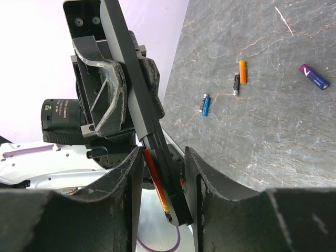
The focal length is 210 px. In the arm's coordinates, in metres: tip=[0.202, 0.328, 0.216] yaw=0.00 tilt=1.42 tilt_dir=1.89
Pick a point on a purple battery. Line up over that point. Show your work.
Purple battery: pixel (314, 76)
Going straight down, the gripper lands at: (326, 166)
Offset right in the image: about 0.019 m (as if seen from straight overhead; perspective puts the point's pixel left of the landing spot)
Offset up in the image: about 0.106 m
Image right, in the arm's axes = (cos(yaw), sin(yaw)) = (cos(0.00), sin(0.00)) = (1.000, 0.000)
Image up, in the arm's axes = (-sin(yaw), cos(yaw)) = (0.000, 1.000)
Move = offset right * image right + offset up * image up = 0.019 * (1.000, 0.000) + 0.106 * (0.000, 1.000) = (0.019, 0.106) m
Goal = tip + move = (0.202, 0.328) + (0.019, 0.106) = (0.221, 0.434) m
Length of the move = sqrt(0.019^2 + 0.106^2) = 0.108 m
Already lined up (within 0.02 m)? 0.108 >= 0.02, so no
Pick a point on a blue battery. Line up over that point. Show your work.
Blue battery: pixel (205, 104)
Going straight down, the gripper lands at: (326, 166)
Offset right in the image: about -0.202 m
Offset up in the image: about 0.164 m
Image right, in the arm's axes = (cos(yaw), sin(yaw)) = (cos(0.00), sin(0.00)) = (1.000, 0.000)
Image up, in the arm's axes = (-sin(yaw), cos(yaw)) = (0.000, 1.000)
Move = offset right * image right + offset up * image up = -0.202 * (1.000, 0.000) + 0.164 * (0.000, 1.000) = (-0.202, 0.164) m
Goal = tip + move = (0.202, 0.328) + (-0.202, 0.164) = (0.000, 0.492) m
Length of the move = sqrt((-0.202)^2 + 0.164^2) = 0.260 m
Already lined up (within 0.02 m)? 0.260 >= 0.02, so no
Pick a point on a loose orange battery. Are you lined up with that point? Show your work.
Loose orange battery: pixel (242, 71)
Going straight down, the gripper lands at: (326, 166)
Offset right in the image: about -0.087 m
Offset up in the image: about 0.179 m
Image right, in the arm's axes = (cos(yaw), sin(yaw)) = (cos(0.00), sin(0.00)) = (1.000, 0.000)
Image up, in the arm's axes = (-sin(yaw), cos(yaw)) = (0.000, 1.000)
Move = offset right * image right + offset up * image up = -0.087 * (1.000, 0.000) + 0.179 * (0.000, 1.000) = (-0.087, 0.179) m
Goal = tip + move = (0.202, 0.328) + (-0.087, 0.179) = (0.115, 0.507) m
Length of the move = sqrt((-0.087)^2 + 0.179^2) = 0.199 m
Lined up (within 0.02 m)? 0.199 >= 0.02, so no
